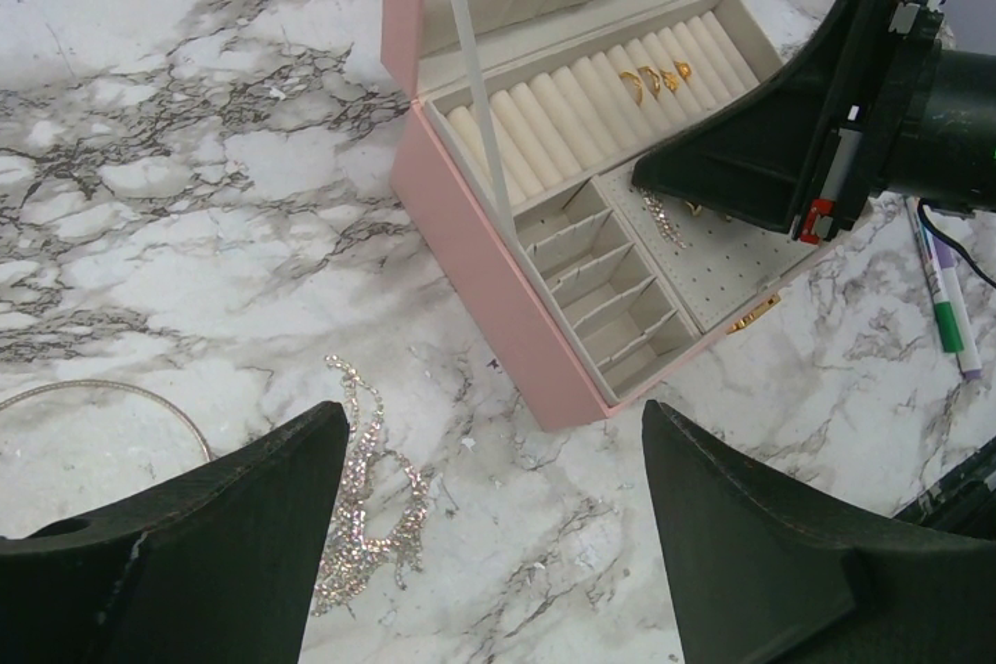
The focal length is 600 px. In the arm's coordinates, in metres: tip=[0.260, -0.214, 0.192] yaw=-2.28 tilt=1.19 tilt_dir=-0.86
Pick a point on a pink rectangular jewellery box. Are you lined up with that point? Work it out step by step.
Pink rectangular jewellery box: pixel (562, 321)
Spot straight below the gripper: (388, 469)
Error right in the picture ~ 0.061 m
Error up in the picture ~ 0.060 m
Picture right, in the arm's axes = (cos(yaw), sin(yaw)) = (cos(-2.28), sin(-2.28)) = (-0.651, -0.759)
Picture up, in the arm's axes = (-sin(yaw), cos(yaw)) = (0.759, -0.651)
Move = error right * picture right + error up * picture up = 0.061 * (-0.651, -0.759) + 0.060 * (0.759, -0.651) = (0.006, -0.085) m
Target = tip + move = (0.260, -0.214) + (0.006, -0.085) = (0.266, -0.299) m
Length of the move = sqrt(0.006**2 + (-0.085)**2) = 0.085 m
Lined up (within 0.02 m)? 0.085 >= 0.02, so no
